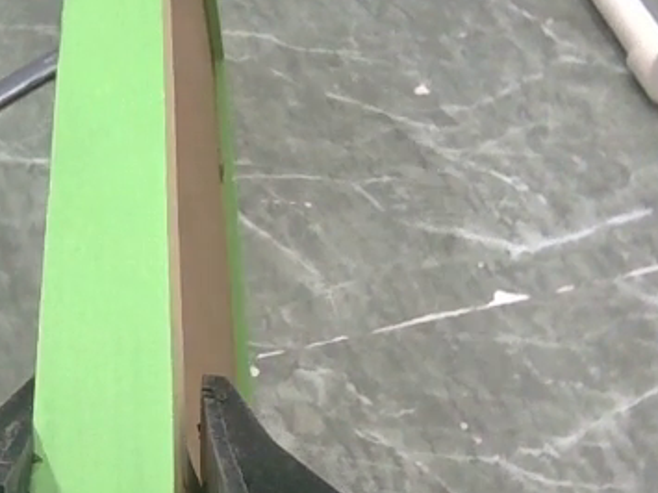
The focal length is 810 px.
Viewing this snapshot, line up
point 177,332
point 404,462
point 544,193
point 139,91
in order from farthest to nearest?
point 544,193 > point 404,462 > point 139,91 > point 177,332

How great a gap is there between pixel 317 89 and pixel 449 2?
143 millimetres

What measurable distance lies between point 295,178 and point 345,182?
3.4 cm

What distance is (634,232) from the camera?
1.855 feet

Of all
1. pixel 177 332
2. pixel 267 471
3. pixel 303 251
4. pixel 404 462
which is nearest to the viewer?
pixel 267 471

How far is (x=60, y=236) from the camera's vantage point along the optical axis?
123mm

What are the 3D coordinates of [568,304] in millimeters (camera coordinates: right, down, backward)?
(142, 37, -528)

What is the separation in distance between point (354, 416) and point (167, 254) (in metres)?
0.36

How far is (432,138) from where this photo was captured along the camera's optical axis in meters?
0.59

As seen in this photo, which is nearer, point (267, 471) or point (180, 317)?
point (267, 471)

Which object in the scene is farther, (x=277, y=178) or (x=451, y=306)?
(x=277, y=178)

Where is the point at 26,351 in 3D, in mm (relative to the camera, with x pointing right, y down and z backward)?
(-183, 63, -464)

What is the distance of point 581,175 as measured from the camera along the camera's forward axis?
588mm

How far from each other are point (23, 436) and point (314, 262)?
1.378 ft

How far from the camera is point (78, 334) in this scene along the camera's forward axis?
11.4cm

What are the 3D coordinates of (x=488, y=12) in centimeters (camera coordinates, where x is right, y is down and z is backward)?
(11.9, -18.1, -67.3)

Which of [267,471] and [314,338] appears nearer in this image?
[267,471]

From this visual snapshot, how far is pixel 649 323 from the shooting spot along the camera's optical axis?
527 mm

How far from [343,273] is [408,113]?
146 millimetres

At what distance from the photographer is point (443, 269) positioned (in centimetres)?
53.2

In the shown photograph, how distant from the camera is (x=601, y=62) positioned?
651 mm

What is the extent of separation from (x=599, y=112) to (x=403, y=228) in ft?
0.59

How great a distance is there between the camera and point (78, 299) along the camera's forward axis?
0.12 meters
